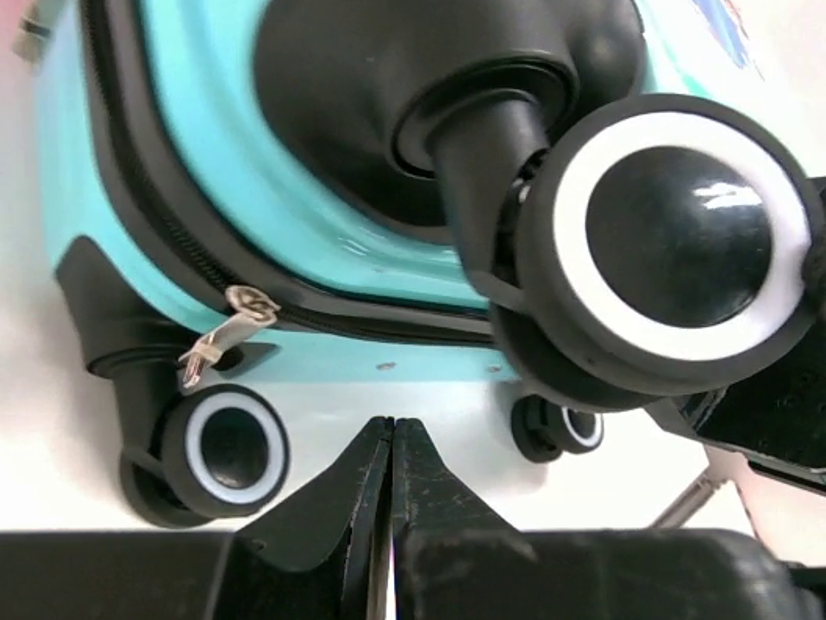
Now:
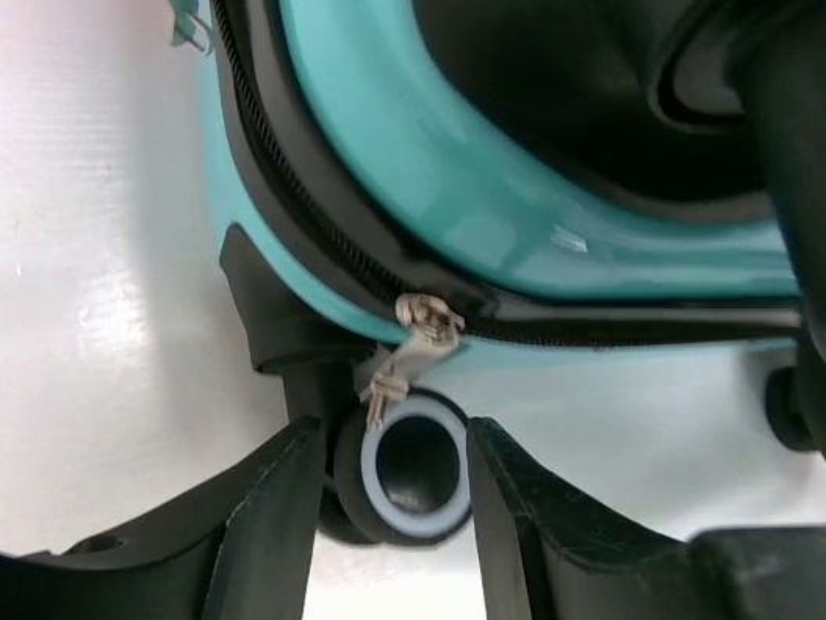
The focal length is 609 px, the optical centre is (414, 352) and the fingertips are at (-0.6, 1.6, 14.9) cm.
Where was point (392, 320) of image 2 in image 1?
[221, 310]
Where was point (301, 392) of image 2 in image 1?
[128, 385]
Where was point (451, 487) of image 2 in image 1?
[262, 469]
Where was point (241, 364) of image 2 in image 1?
[68, 365]
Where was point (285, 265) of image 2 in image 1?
[135, 267]
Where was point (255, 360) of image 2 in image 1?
[88, 359]
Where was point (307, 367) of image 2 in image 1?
[137, 365]
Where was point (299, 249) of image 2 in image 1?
[154, 251]
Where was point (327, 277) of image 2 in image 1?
[174, 273]
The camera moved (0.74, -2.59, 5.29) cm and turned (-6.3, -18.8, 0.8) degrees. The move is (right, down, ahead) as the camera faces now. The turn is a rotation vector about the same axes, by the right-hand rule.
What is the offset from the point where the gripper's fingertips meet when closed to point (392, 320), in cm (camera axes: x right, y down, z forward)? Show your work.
In image 1: (221, 310)
Lens distortion: small
Corrected for the turn = (221, 310) rotated by (6.3, 18.8, -0.8) degrees = (425, 246)
Disparity in y = 246 - 320 = -74 px
Pixels from centre = 246 - 352 = -106 px
Depth = (focal length * move down - pixels from centre * move ahead) / disparity = (609 * (-2.59) - (-106) * 5.29) / (-74) = (-1577.31 - (-560.74)) / (-74) = -1016.57 / (-74) = 13.7 cm
Right of the camera = (x - centre x) * depth / focal length = (392 - 414) * 13.7 / 609 = -0.5 cm
Down from the camera = (y - centre y) * depth / focal length = (320 - 352) * 13.7 / 609 = -0.7 cm
Offset = (right, down, depth) - fingertips = (-0.5, -0.7, 13.7) - (-0.6, 1.6, 14.9) = (0.1, -2.3, -1.2) cm
Between the fingers? no
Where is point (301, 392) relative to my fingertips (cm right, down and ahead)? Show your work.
In image 1: (128, 385)
Lens distortion: small
Corrected for the turn = (128, 385) rotated by (6.3, 18.8, -0.8) degrees = (346, 320)
Disparity in y = 320 - 392 = -72 px
Pixels from centre = 320 - 352 = -32 px
Depth = (focal length * move down - pixels from centre * move ahead) / disparity = (609 * (-2.59) - (-32) * 5.29) / (-72) = (-1577.31 - (-169.28)) / (-72) = -1408.03 / (-72) = 19.6 cm
Right of the camera = (x - centre x) * depth / focal length = (301 - 414) * 19.6 / 609 = -3.6 cm
Down from the camera = (y - centre y) * depth / focal length = (392 - 352) * 19.6 / 609 = 1.3 cm
Offset = (right, down, depth) - fingertips = (-3.6, 1.3, 19.6) - (-0.6, 1.6, 14.9) = (-3.0, -0.3, 4.7) cm
Between the fingers? no
